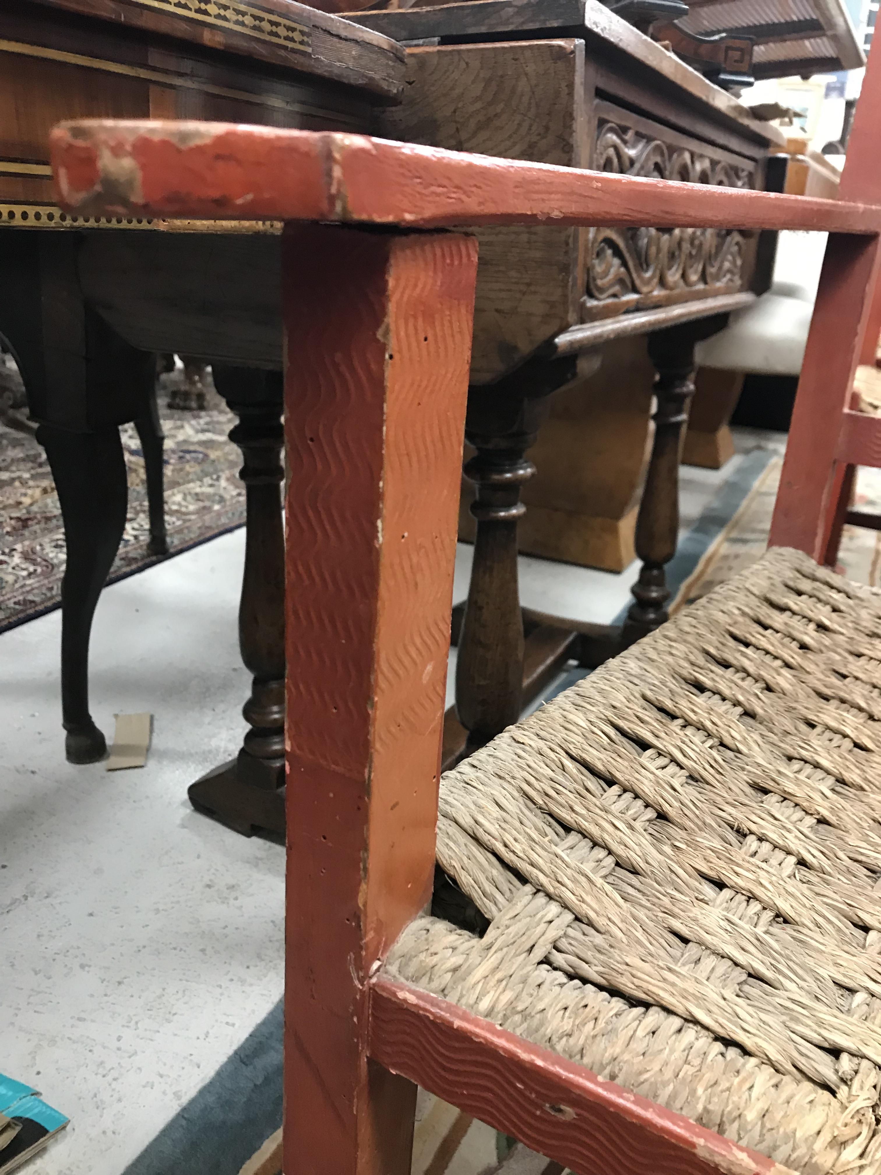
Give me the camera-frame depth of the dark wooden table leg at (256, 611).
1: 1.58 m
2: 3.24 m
1
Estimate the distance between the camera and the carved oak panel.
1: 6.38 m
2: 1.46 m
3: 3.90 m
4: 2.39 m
2
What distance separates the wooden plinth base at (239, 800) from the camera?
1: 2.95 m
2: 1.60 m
2
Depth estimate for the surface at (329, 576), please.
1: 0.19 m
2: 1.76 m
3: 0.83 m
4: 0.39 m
3
